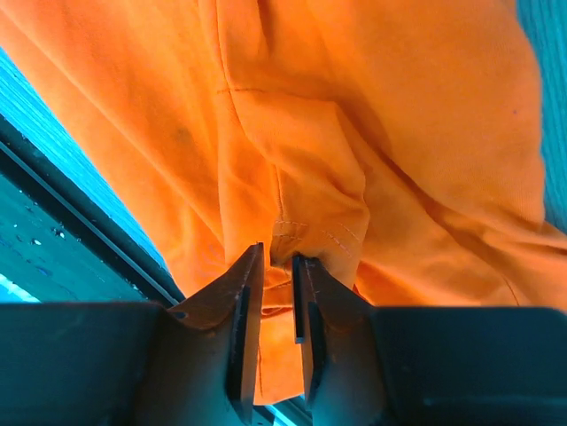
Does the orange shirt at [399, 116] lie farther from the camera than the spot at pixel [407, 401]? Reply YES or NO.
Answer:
YES
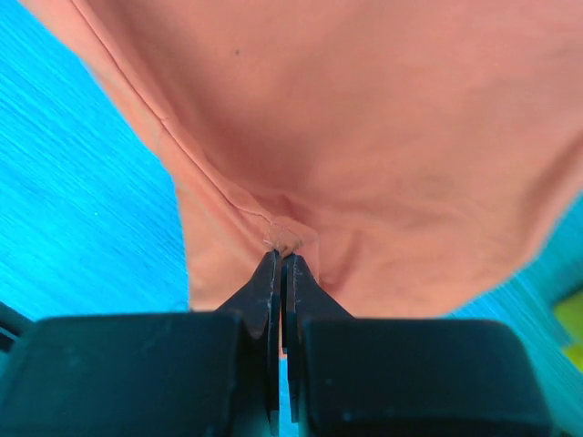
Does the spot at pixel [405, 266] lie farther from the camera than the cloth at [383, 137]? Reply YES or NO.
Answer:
YES
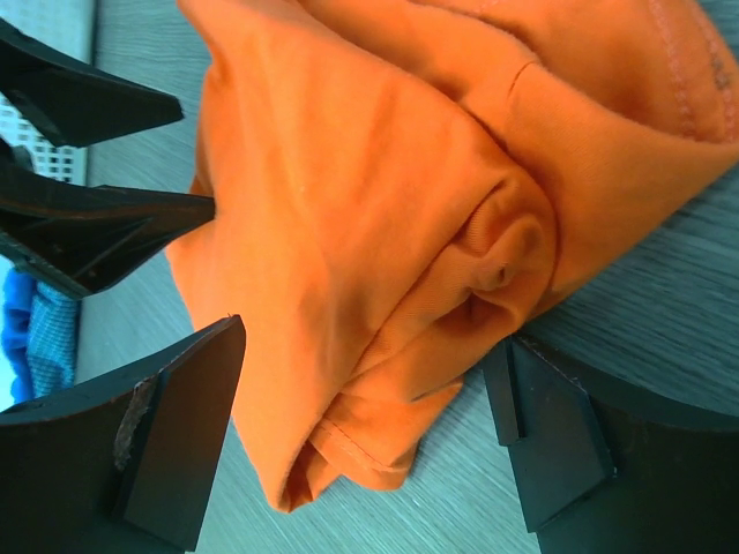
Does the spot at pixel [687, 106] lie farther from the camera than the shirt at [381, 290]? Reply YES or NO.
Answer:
NO
